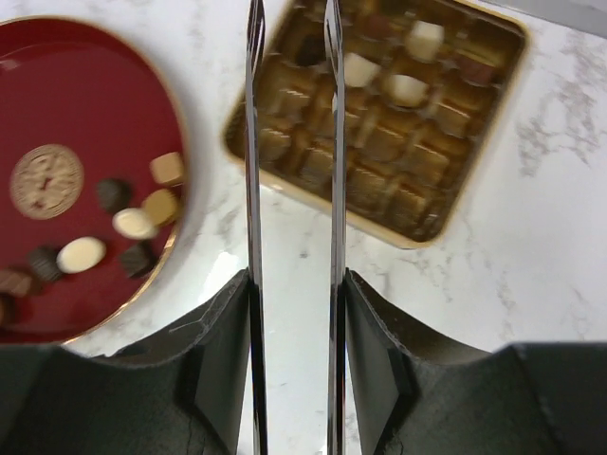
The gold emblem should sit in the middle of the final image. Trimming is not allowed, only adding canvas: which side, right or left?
left
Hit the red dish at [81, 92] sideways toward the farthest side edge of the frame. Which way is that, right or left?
right
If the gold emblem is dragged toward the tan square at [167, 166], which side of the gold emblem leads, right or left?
right
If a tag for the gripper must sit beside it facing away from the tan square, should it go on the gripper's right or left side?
right
